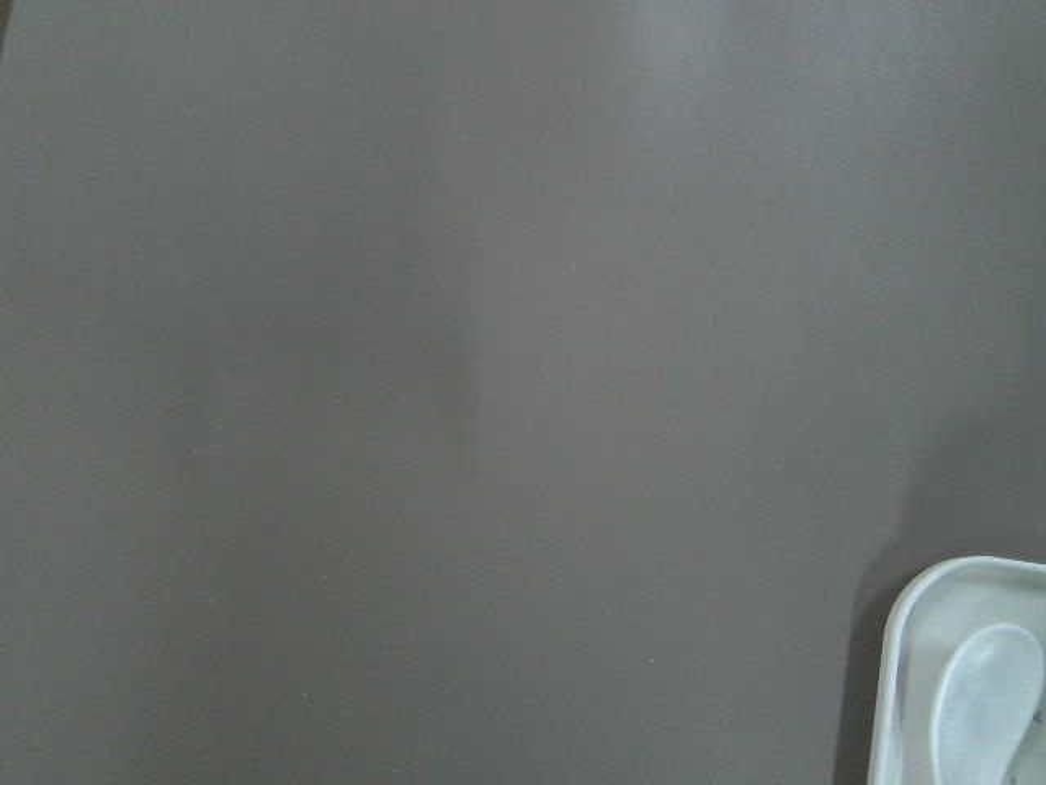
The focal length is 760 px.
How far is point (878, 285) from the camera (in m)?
0.288
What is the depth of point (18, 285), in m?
0.265
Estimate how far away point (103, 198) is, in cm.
27.0
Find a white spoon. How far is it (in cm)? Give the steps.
Position in the image: (989, 687)
Endpoints: (937, 693), (1030, 720)
Apparent size = √((1030 - 937)² + (720 - 693)²) = 97 px
True size ≈ 3.5 cm
Depth = focal length × true size / apparent size = 760 × 3.5 / 97 = 27.4 cm
